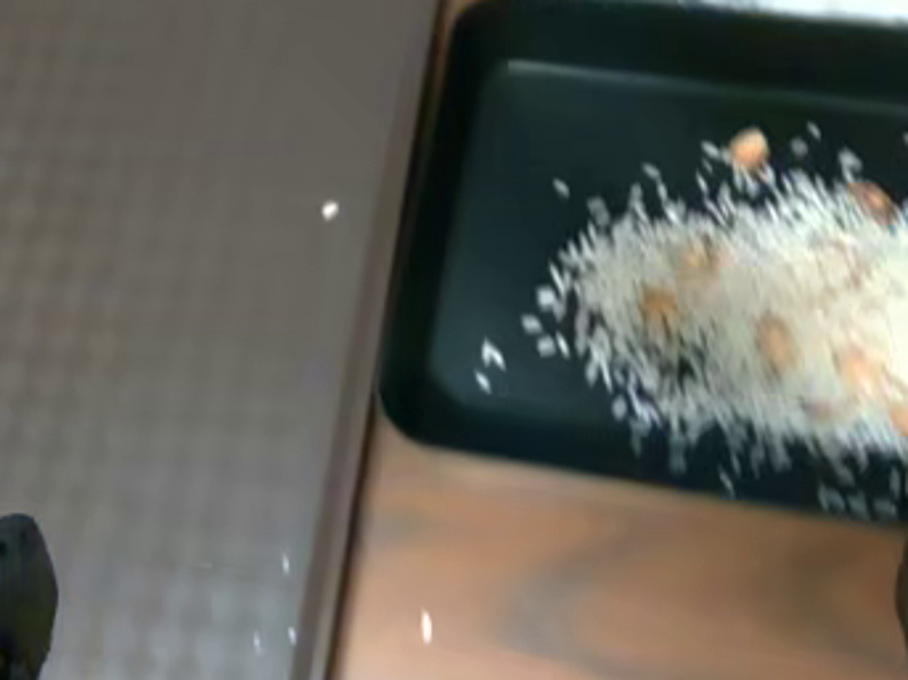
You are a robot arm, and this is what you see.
range to the black tray at column 591, row 88 from gripper tips	305 millimetres
